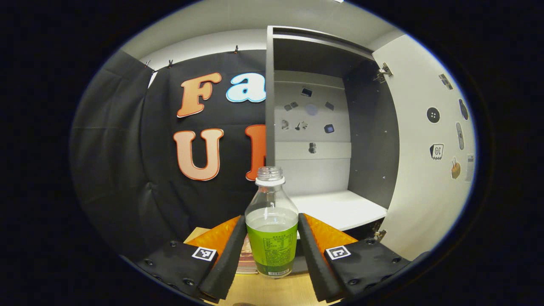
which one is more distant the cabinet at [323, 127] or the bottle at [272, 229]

The cabinet

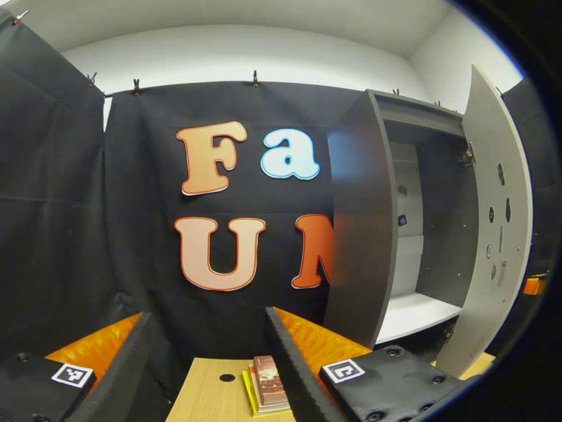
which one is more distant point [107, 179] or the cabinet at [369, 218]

Point [107, 179]

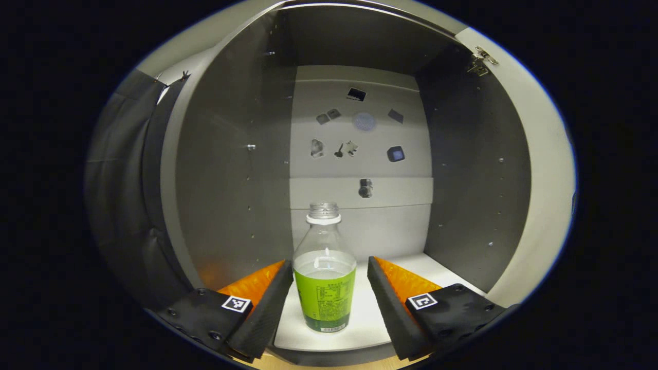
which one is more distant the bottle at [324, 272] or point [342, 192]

Point [342, 192]

